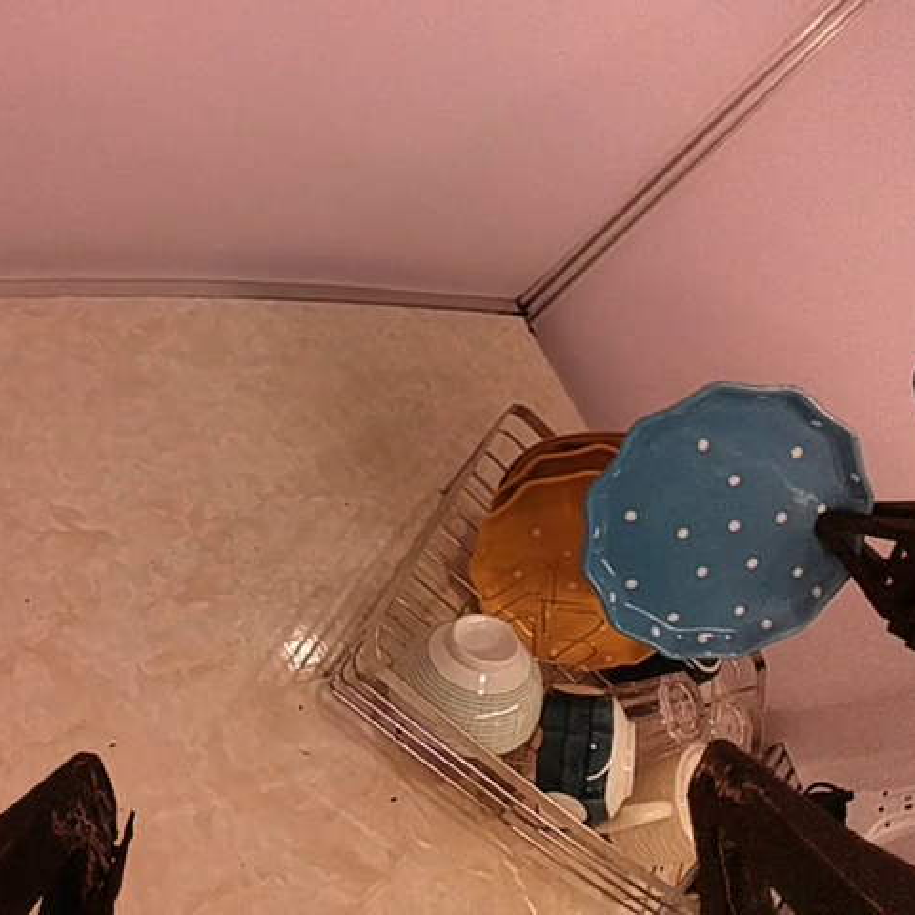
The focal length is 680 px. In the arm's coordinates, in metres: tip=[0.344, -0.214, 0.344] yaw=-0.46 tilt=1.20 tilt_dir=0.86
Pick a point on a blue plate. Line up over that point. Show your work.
Blue plate: pixel (706, 557)
Going straight down, the gripper lands at: (83, 855)
Gap right in the picture ≈ 0.301 m
Gap up in the picture ≈ 0.177 m
Picture right, in the arm's axes = (cos(yaw), sin(yaw)) = (cos(-0.46), sin(-0.46)) = (0.896, -0.444)
Picture up, in the arm's axes = (-sin(yaw), cos(yaw)) = (0.444, 0.896)
Move = gap right × picture right + gap up × picture up = 0.301 × (0.896, -0.444) + 0.177 × (0.444, 0.896) = (0.348, 0.025) m
Target = tip + move = (0.344, -0.214) + (0.348, 0.025) = (0.692, -0.189) m
Length of the move = √(0.348² + 0.025²) = 0.349 m
Lined up already (within 0.02 m)? 0.349 ≥ 0.02, so no
